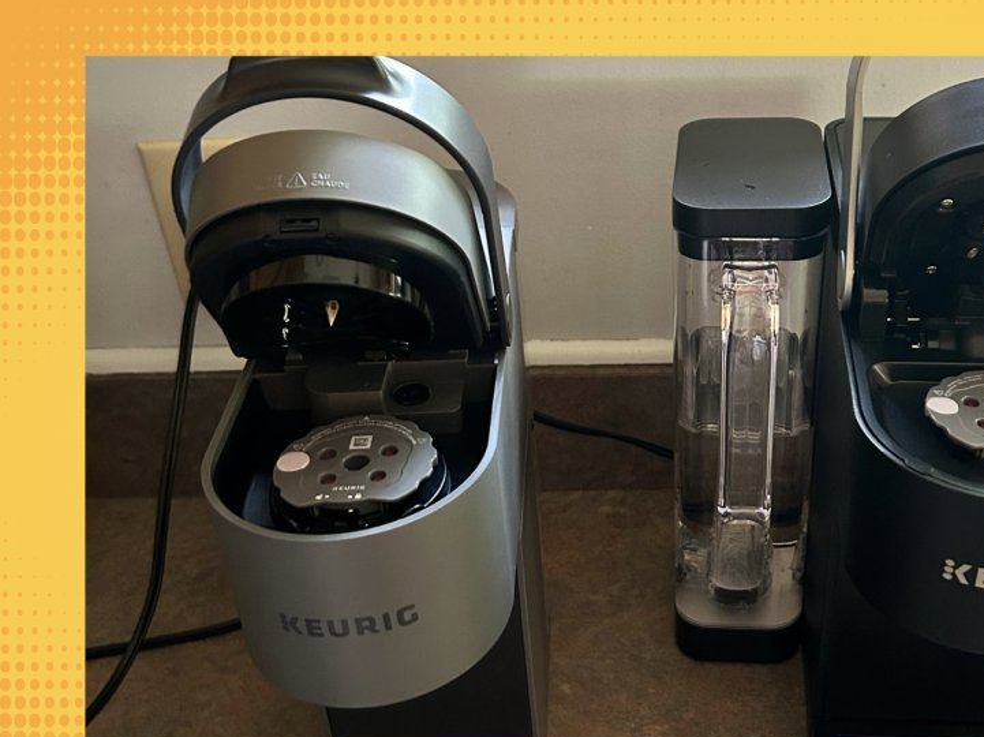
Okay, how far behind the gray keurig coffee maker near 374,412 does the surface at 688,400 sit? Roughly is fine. 16 centimetres
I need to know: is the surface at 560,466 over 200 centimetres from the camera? no
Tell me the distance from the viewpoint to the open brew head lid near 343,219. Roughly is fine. 71 centimetres
